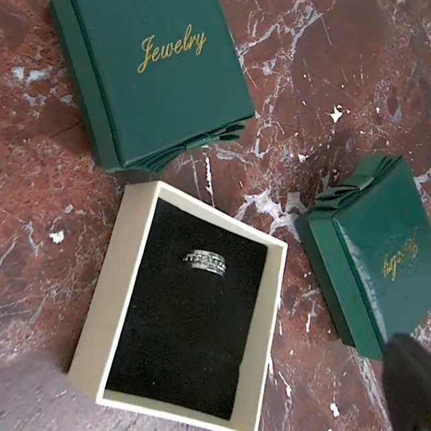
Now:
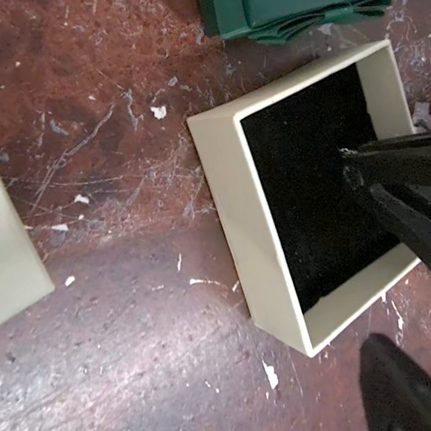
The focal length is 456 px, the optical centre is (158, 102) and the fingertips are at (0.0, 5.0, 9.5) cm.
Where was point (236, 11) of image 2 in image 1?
[111, 155]
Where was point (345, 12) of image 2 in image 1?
[205, 141]
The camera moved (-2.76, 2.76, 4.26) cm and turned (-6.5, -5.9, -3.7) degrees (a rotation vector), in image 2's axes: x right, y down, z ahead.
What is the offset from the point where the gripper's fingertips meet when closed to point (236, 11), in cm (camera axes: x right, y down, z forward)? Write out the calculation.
Match in image 1: (111, 155)
Lens distortion: small, but non-square pixels can throw off triangulation
Depth by eye ≈ 15.9 cm
Right of the camera ≈ 2.7 cm
Down from the camera ≈ -3.0 cm
From the fingertips = (right, down, depth) − fingertips = (2.7, -3.0, 15.9) − (0.0, 5.0, 9.5) = (2.7, -8.0, 6.4) cm
Between the fingers? no
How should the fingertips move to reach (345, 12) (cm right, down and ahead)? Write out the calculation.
Match in image 1: (205, 141)
Lens distortion: small
Without the rotation = (205, 141) rotated by (6.5, 5.9, 3.7) degrees = (252, 94)
Parallax in x = 252 − 345 = -93 px
Pixels from centre = 252 − 158 = 94 px
Depth = (focal length × move right − pixels from centre × move ahead) ÷ parallax = (456 × (-2.76) − 94 × 4.26) ÷ (-93) = (-1258.56 − 400.44) ÷ (-93) = -1659 ÷ (-93) = 17.8 cm
Right of the camera ≈ 7.3 cm
Down from the camera ≈ -3.3 cm
From the fingertips = (right, down, depth) − fingertips = (7.3, -3.3, 17.8) − (0.0, 5.0, 9.5) = (7.3, -8.3, 8.3) cm
Between the fingers? no
